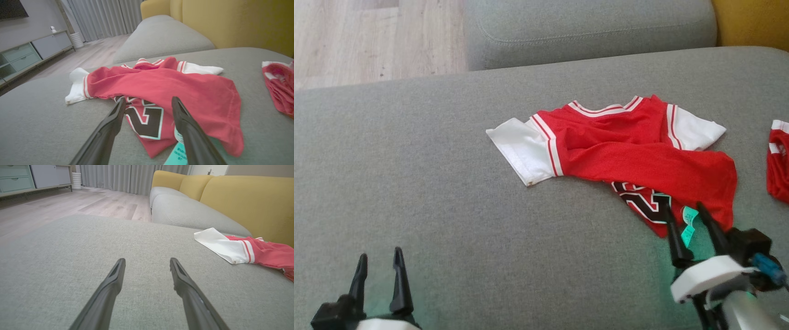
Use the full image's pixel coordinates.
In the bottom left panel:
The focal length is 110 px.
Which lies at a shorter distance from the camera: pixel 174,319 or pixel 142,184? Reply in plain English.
Comparing pixel 174,319 and pixel 142,184, the smaller distance from the camera belongs to pixel 174,319.
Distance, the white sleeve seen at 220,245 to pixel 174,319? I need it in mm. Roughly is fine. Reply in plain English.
A string stretched from the white sleeve seen at 220,245 to pixel 174,319 would measure 249 millimeters.
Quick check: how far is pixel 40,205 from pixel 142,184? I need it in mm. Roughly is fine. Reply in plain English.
A string stretched from pixel 40,205 to pixel 142,184 would measure 2630 millimeters.
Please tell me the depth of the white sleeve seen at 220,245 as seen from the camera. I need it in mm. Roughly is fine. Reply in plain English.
From the viewpoint of this photo, the white sleeve seen at 220,245 is 299 millimeters away.
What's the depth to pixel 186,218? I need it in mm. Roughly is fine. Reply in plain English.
Seen from the camera, pixel 186,218 lies at a depth of 640 millimeters.
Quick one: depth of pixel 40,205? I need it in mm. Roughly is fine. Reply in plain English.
Looking through the camera, pixel 40,205 is about 1465 millimeters away.
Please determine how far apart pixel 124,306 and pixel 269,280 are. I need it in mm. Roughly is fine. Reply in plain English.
The estimated distance from pixel 269,280 to pixel 124,306 is 297 millimeters.
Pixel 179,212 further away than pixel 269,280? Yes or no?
yes
